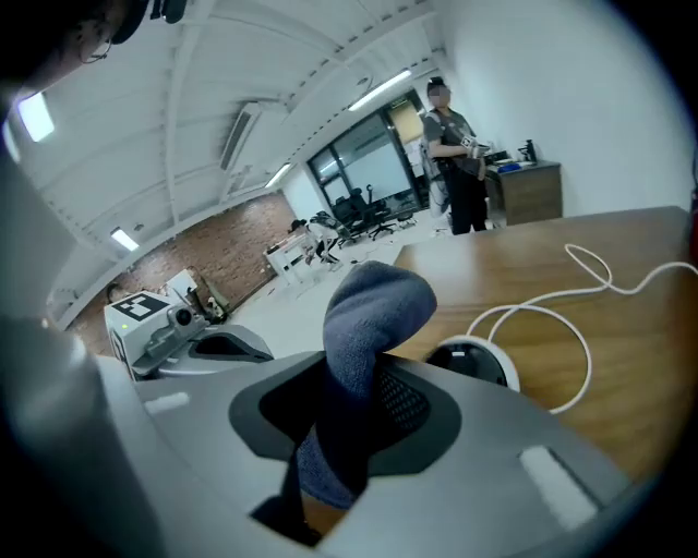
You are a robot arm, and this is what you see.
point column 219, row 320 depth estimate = 10.5 feet
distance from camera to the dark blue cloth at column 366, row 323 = 0.3 feet
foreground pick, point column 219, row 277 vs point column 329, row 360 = point column 329, row 360
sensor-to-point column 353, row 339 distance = 0.3 feet
